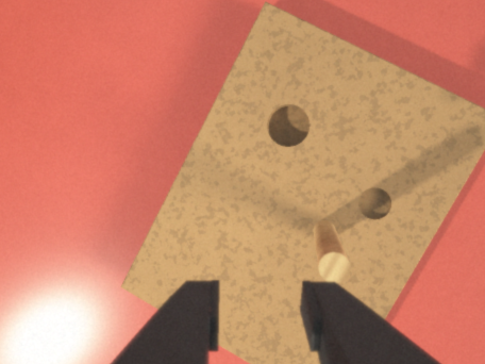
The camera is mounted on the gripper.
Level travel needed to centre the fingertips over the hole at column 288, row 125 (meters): 0.04
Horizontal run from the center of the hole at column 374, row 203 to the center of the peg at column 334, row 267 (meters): 0.02
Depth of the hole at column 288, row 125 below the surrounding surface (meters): 0.01
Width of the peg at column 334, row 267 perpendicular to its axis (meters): 0.01
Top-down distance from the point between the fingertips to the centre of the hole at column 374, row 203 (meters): 0.04
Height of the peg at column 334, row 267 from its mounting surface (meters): 0.05
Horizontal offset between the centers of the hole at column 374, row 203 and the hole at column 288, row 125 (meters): 0.05
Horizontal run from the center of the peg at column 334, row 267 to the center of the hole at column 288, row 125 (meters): 0.05
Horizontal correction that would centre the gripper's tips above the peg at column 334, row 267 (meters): 0.02
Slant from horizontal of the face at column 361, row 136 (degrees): 0
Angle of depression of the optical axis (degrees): 81
